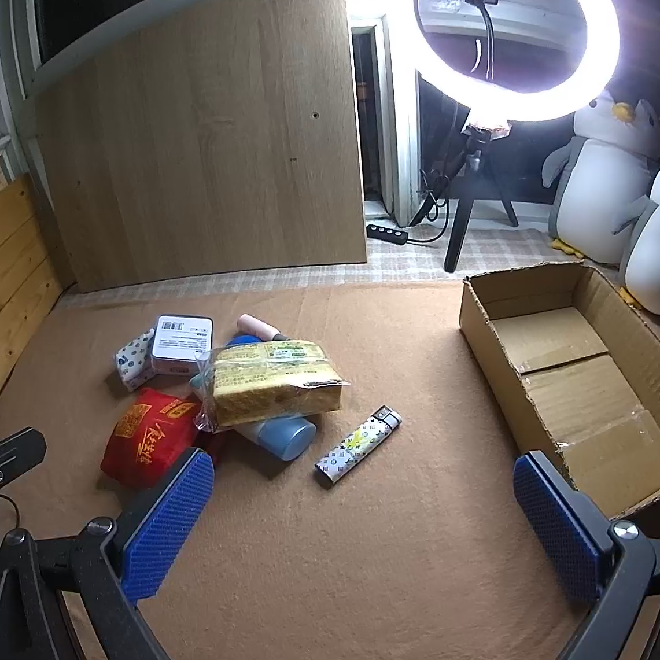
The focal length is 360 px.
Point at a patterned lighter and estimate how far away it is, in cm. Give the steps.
Location: (377, 428)
Edges: (320, 478), (395, 412)
Size in pixels = √((395 - 320)² + (478 - 412)²) = 100 px
Physical size ≈ 8.5 cm
Depth = focal length · physical size / size in pixels = 360 · 8.5 / 100 = 30.6 cm
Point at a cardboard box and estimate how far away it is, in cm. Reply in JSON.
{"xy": [586, 387], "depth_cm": 30.7}
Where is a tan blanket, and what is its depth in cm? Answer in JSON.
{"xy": [409, 580], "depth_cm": 21.8}
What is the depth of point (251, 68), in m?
0.326
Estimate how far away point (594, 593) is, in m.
0.050
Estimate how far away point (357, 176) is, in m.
0.413
